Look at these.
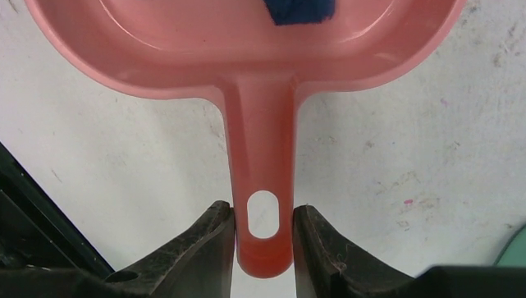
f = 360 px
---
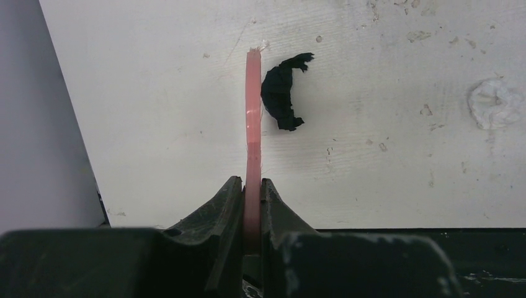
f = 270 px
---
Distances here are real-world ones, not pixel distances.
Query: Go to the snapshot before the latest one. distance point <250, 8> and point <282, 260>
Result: 10.3 centimetres
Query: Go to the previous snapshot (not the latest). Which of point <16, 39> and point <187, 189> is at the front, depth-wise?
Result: Point <16, 39>
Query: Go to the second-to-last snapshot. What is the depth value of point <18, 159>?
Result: 20.4 centimetres
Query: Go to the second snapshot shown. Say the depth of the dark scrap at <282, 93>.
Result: 31.6 centimetres
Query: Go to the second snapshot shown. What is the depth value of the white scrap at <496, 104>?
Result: 27.2 centimetres
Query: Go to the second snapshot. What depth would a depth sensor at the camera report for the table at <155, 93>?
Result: 36.3 centimetres
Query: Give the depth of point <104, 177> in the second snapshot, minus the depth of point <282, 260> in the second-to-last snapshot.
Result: 27.8 centimetres
